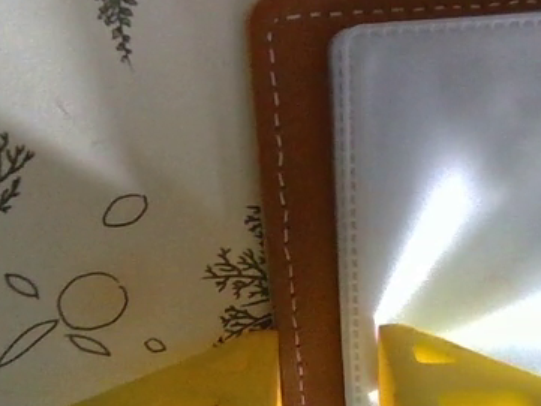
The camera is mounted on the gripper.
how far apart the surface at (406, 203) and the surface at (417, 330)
The 3D distance between the surface at (406, 203) and the surface at (417, 330) comes to 2.0 cm.
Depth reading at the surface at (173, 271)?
From the lens, the surface at (173, 271) is about 8.8 cm away.
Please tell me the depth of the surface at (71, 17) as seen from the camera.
In camera coordinates, the surface at (71, 17) has a depth of 7.4 cm.
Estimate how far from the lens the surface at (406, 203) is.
The image puts the surface at (406, 203) at a depth of 8.7 cm.
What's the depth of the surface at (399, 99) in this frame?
The range from the camera to the surface at (399, 99) is 8.1 cm.
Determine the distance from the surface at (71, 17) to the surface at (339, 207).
Between the surface at (71, 17) and the surface at (339, 207), the distance is 4.5 cm.
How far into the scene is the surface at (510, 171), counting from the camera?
The surface at (510, 171) is at a depth of 8.8 cm.
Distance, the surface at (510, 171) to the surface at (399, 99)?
Going straight from the surface at (510, 171) to the surface at (399, 99) covers 2.3 cm.
